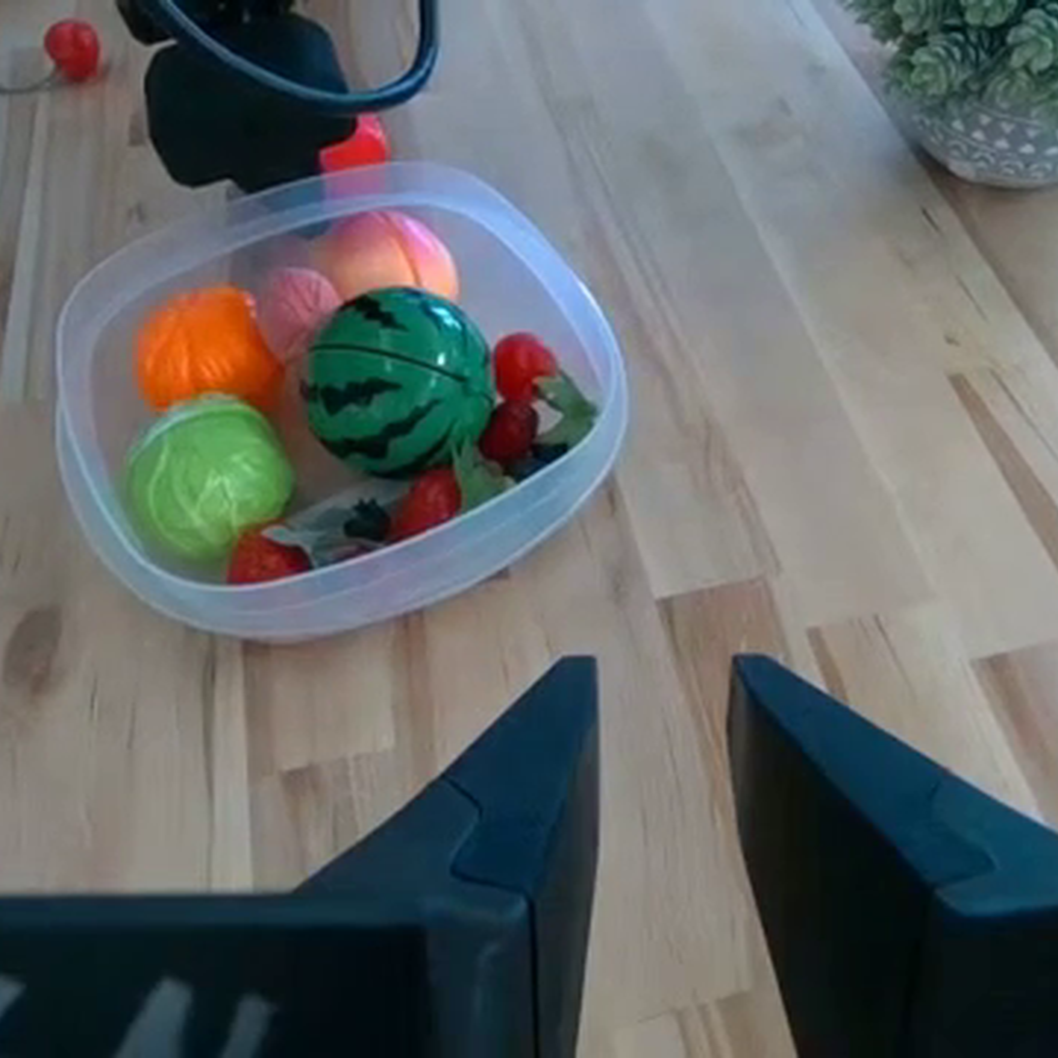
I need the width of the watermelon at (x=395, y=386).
Around 5.6 centimeters.
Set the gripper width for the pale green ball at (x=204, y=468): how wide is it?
Around 4.9 centimeters.
